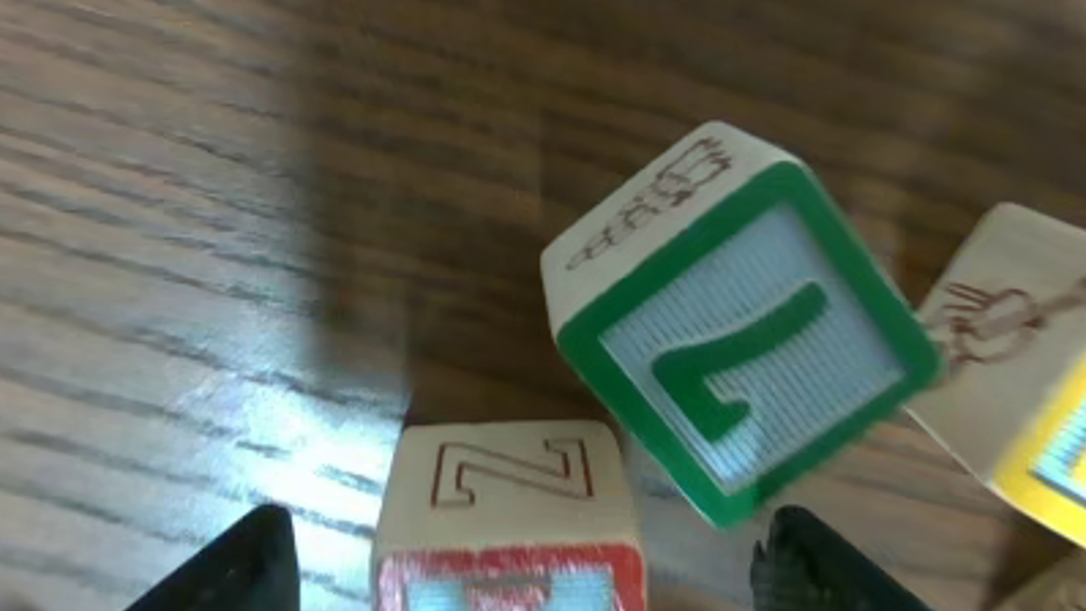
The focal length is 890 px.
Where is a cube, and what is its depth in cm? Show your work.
Pixel: (735, 328)
Opposite edges: (609, 408), (850, 228)
Size in the image = √((850 − 609)² + (408 − 228)²) = 301 px
True size ≈ 2.9 cm
Distance from the camera = focal length × true size ÷ size in the image = 890 × 2.9 ÷ 301 = 8.6 cm
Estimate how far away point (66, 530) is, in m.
0.125
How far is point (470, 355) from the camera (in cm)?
12.0
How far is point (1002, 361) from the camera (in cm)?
9.9
